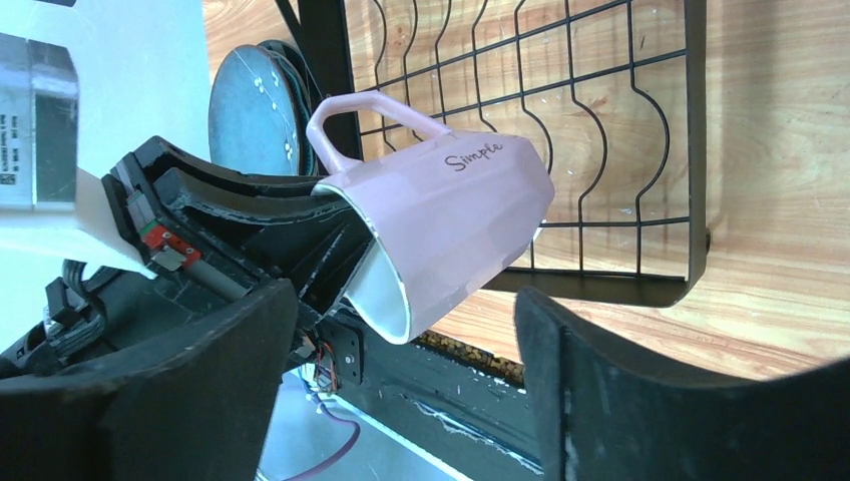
tool tip to the pink mug (millimeters):
56
